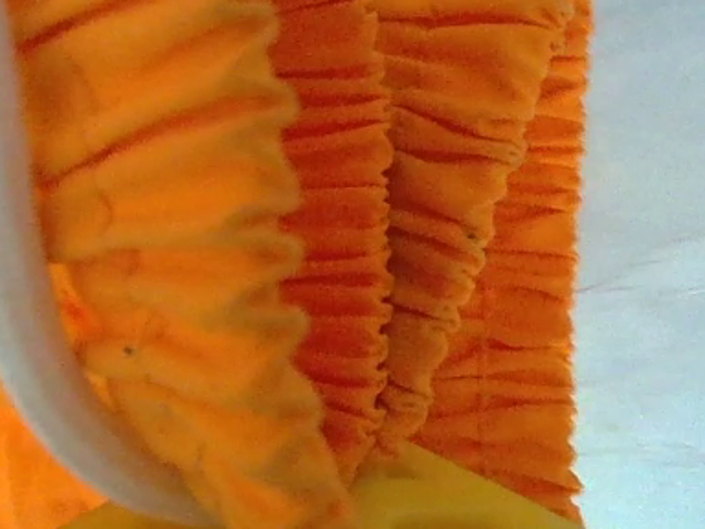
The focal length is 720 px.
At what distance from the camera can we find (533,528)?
0.070 m

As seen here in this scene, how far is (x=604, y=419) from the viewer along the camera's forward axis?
20.1 centimetres

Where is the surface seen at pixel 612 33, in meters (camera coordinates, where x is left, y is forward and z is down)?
(-0.060, 0.167, -0.054)

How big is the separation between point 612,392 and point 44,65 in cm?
17.8

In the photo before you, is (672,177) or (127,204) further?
(672,177)

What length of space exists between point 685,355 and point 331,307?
0.154 m

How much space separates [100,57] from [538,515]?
58 millimetres

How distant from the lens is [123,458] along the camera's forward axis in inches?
2.56

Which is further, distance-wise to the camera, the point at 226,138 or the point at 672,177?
the point at 672,177

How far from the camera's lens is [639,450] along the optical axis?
0.675 feet

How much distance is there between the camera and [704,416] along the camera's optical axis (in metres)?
0.205

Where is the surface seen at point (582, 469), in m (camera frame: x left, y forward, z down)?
(-0.063, 0.206, 0.055)

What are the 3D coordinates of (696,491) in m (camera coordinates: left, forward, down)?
(-0.096, 0.212, 0.063)

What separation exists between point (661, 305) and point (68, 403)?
0.166 meters

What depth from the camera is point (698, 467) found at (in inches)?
8.26

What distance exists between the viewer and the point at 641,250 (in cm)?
18.6

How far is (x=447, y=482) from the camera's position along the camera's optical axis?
79mm

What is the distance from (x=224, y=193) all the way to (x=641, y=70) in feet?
0.474

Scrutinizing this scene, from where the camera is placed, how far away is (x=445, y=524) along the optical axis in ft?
0.241

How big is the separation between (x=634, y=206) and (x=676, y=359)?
0.045 m
